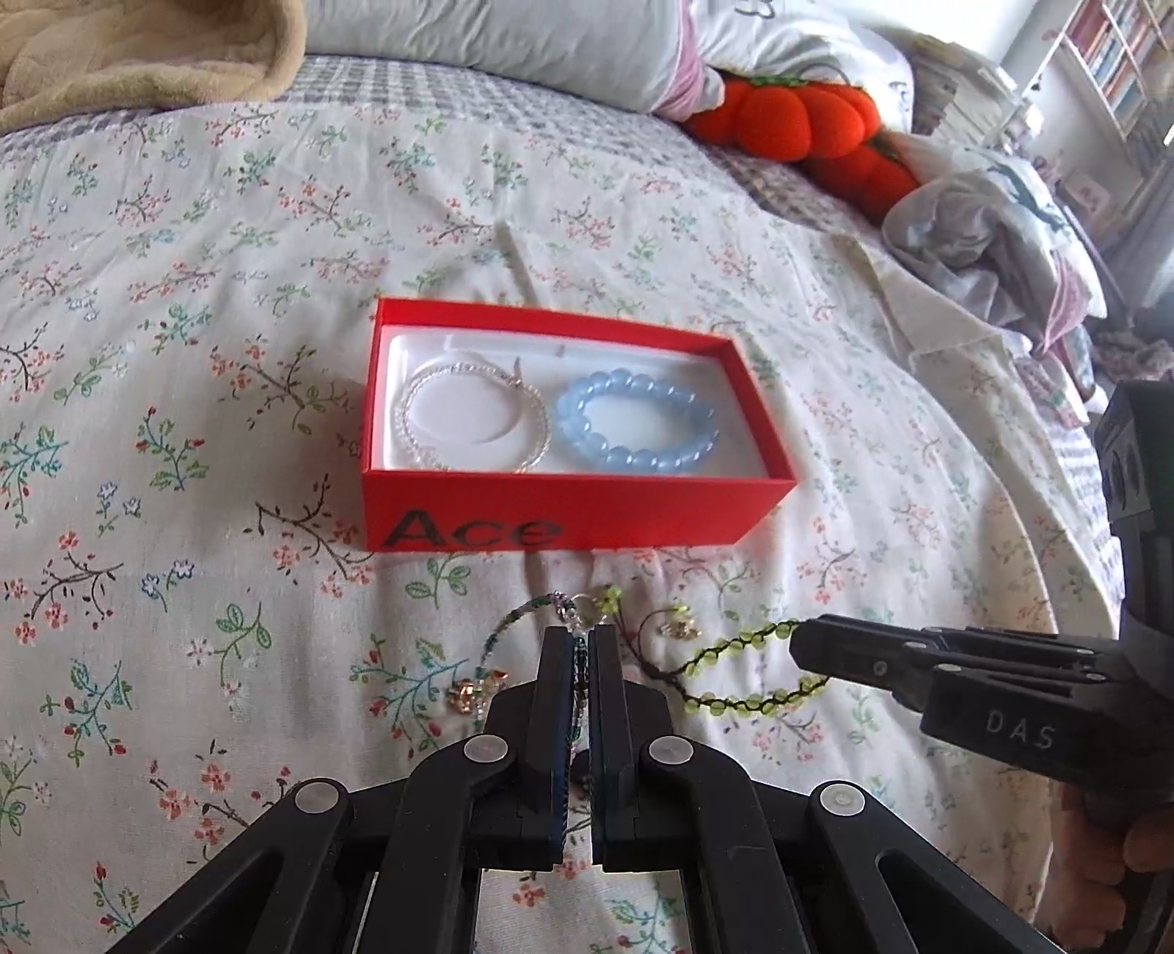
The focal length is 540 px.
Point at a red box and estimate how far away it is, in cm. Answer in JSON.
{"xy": [413, 508], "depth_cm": 18.7}
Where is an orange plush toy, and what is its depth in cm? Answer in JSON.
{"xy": [825, 127], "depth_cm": 64.6}
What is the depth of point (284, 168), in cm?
32.1
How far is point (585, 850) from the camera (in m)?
0.166
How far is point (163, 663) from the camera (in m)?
0.144
